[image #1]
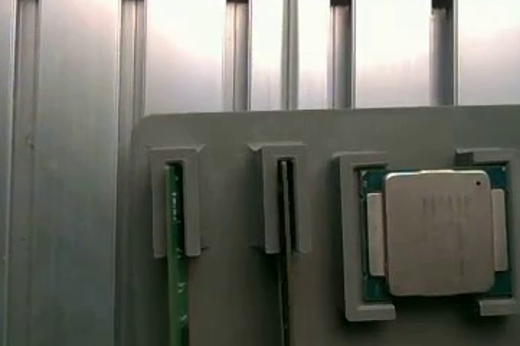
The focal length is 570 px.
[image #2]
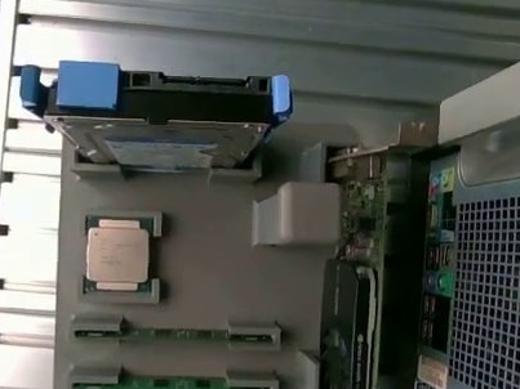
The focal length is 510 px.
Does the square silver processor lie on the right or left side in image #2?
Left

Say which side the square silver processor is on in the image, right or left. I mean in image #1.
Right

